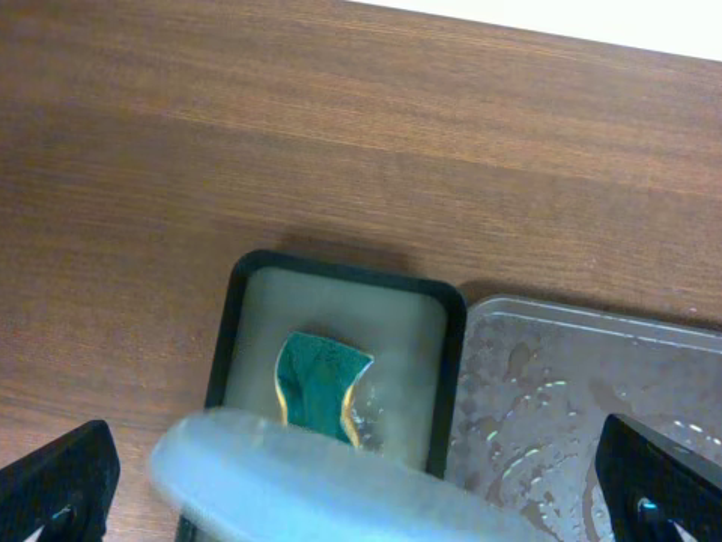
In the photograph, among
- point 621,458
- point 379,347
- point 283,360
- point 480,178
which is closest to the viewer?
point 621,458

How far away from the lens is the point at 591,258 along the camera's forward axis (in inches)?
17.87

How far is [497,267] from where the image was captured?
44.5 cm

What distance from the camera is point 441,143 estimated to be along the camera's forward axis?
1.526 ft

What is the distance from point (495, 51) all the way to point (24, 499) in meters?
0.52

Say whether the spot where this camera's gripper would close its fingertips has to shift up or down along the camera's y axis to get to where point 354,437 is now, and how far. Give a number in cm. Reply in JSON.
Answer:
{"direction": "down", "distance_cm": 9.8}

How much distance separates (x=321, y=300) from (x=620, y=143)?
33.3 centimetres

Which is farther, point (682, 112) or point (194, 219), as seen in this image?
point (682, 112)

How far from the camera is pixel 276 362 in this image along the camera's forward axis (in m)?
0.41

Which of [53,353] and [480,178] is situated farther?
[480,178]

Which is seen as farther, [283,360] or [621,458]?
[283,360]

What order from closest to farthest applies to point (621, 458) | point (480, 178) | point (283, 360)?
point (621, 458)
point (283, 360)
point (480, 178)

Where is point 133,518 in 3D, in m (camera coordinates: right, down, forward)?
(-0.180, 0.195, 0.381)

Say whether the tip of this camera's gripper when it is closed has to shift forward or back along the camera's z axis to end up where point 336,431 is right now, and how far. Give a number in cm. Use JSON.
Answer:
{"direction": "forward", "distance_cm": 27.9}

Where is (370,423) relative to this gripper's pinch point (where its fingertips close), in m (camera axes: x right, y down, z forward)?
(0.009, 0.092, 0.309)

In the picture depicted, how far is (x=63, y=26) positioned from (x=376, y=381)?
1.450 feet

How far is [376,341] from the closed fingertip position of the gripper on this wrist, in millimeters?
323

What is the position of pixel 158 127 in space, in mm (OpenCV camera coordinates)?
(-186, -132, 447)

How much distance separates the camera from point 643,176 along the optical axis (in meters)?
0.47

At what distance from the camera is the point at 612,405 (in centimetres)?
42.2

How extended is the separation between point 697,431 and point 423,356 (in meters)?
0.25

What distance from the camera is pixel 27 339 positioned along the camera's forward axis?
0.40m

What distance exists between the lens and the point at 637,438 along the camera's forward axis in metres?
0.08

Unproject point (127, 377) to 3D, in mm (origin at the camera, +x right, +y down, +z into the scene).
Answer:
(-193, 88, 402)

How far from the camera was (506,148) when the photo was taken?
0.47 metres

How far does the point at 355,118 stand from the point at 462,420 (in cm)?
29.1

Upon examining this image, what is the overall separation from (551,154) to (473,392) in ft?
0.79
